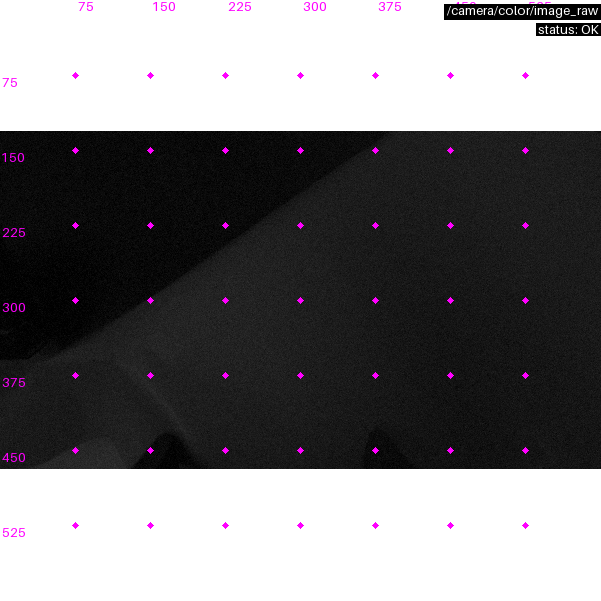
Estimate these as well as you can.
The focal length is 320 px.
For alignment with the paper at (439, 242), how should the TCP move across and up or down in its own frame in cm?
Right by 7.2 centimeters and up by 4.2 centimeters.
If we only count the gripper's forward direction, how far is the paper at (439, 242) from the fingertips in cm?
Roughly 5.7 centimeters.
